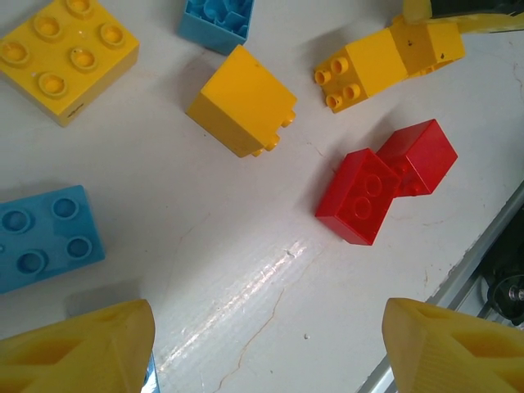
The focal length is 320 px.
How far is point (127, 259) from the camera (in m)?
0.15
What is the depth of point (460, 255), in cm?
25.2
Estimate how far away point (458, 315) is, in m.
0.08
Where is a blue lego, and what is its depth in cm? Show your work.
Pixel: (45, 237)
Edges: (28, 197), (53, 276)
Span in the image = sqrt((53 - 28)^2 + (276 - 197)^2) = 83 px
Physical span ≈ 3.1 cm
Distance = focal length * physical span / span in the image = 320 * 3.1 / 83 = 12.0 cm
